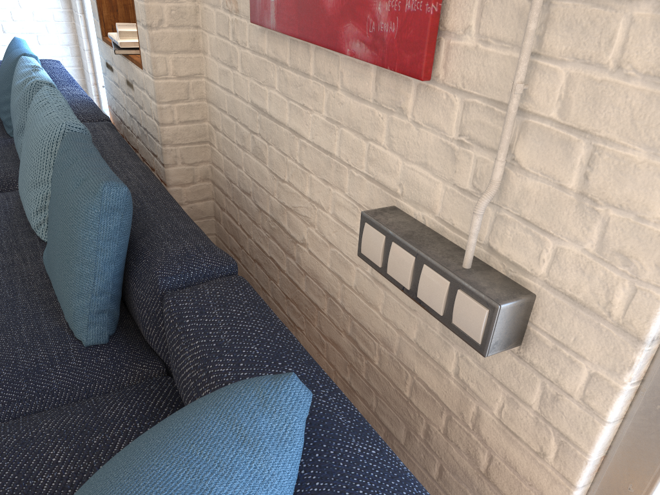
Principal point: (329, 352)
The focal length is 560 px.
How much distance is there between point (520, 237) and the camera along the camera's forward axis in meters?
0.89

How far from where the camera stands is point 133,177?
5.85 ft

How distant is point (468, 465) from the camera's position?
46.0 inches

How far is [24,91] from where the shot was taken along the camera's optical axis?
229 cm

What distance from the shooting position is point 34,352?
140 cm

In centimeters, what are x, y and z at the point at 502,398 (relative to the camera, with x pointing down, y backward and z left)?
(8, -102, -31)

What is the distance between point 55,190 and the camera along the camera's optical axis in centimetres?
148

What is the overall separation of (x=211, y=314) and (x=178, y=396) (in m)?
0.27

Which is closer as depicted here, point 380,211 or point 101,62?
point 380,211

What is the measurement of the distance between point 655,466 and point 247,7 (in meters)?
1.49

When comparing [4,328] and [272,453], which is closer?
[272,453]

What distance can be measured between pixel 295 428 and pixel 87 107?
2.23m

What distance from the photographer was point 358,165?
1.24m

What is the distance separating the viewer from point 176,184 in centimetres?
211

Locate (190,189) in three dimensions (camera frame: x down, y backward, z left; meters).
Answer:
(-0.62, -2.15, 0.53)

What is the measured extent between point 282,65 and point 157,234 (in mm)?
539

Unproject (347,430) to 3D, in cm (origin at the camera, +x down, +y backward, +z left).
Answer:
(13, -94, -3)

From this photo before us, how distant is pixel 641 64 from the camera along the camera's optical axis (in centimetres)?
66

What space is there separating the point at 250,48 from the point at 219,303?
2.68ft

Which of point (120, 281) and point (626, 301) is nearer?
point (626, 301)

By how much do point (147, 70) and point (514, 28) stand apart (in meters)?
1.51

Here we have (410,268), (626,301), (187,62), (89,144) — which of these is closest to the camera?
(626,301)

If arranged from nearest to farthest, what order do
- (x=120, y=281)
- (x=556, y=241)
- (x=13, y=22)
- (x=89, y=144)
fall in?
(x=556, y=241)
(x=120, y=281)
(x=89, y=144)
(x=13, y=22)
